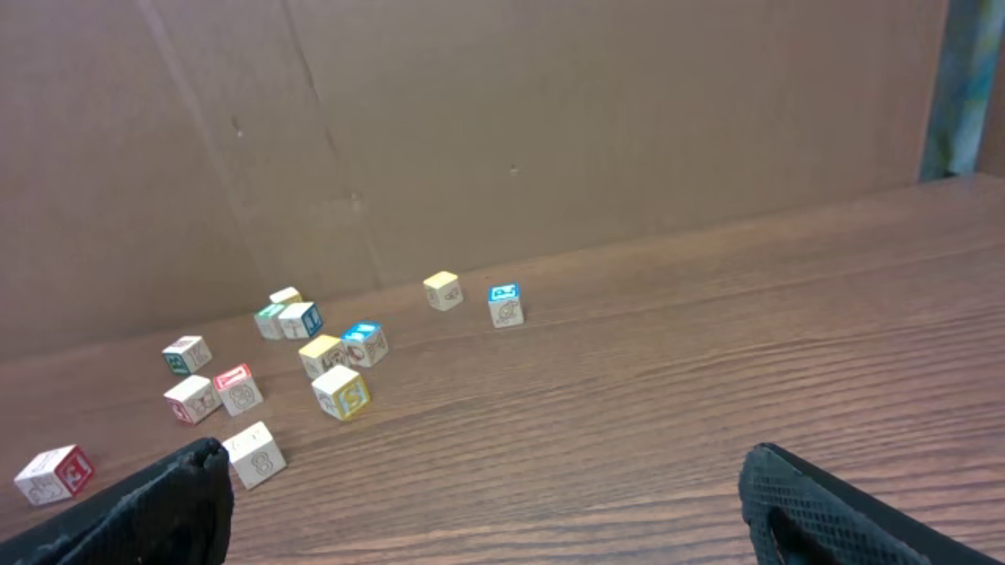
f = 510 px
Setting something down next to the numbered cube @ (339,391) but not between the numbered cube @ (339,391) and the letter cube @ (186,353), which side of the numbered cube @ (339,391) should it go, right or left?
right
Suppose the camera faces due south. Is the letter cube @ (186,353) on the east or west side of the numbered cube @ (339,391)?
east
